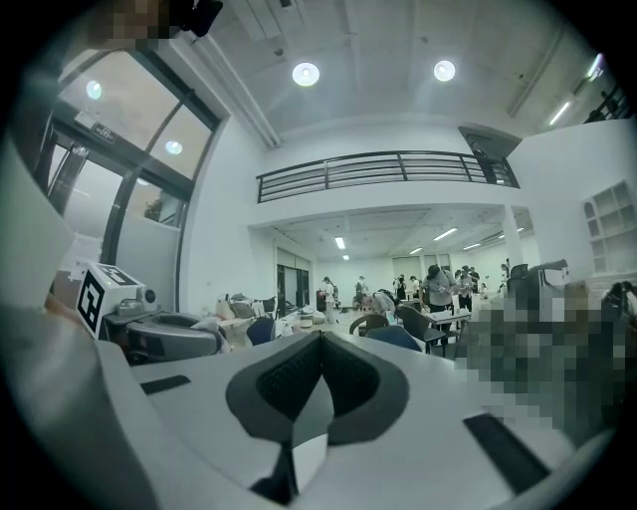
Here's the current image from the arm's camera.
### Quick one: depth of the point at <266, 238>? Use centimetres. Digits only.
398

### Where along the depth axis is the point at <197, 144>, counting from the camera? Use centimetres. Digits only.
230

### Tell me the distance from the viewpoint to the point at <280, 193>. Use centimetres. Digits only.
345

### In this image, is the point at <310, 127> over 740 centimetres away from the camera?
no

